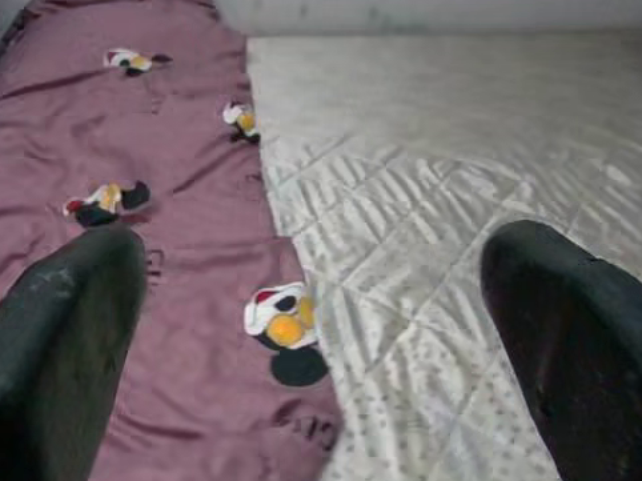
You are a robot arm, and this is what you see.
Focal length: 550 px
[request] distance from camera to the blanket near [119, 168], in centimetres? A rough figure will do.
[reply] approx. 76 cm
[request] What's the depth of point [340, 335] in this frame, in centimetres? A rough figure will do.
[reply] approx. 59 cm
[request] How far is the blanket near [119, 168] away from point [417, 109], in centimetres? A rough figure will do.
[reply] approx. 57 cm
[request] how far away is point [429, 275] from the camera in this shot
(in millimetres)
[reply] approx. 674 mm
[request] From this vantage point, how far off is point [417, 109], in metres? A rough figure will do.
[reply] approx. 1.04 m
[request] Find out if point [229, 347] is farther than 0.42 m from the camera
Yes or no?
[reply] yes
